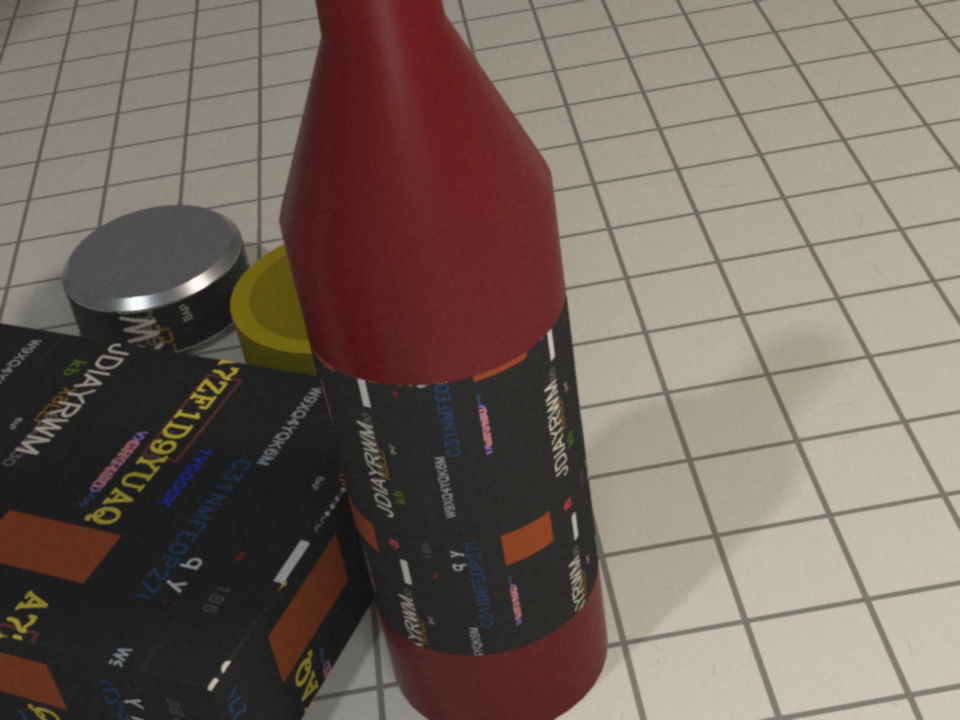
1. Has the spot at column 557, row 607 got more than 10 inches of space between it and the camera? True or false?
true
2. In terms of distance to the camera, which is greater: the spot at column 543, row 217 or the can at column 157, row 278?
can at column 157, row 278
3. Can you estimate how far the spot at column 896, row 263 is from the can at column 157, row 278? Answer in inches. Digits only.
13.1
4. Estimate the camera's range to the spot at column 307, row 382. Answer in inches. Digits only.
22.2
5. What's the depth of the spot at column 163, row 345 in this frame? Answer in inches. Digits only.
26.7
